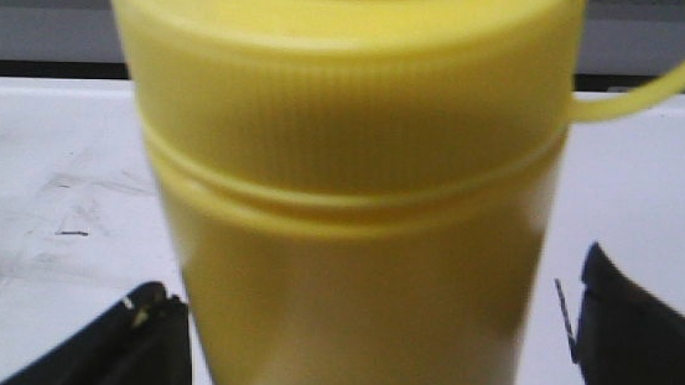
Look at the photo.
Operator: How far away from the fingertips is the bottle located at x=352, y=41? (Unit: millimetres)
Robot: 70 millimetres
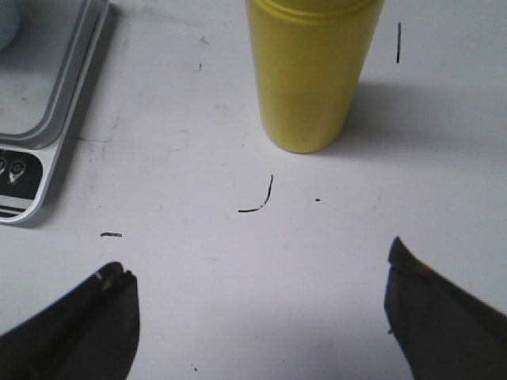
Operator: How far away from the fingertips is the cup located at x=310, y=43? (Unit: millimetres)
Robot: 104 millimetres
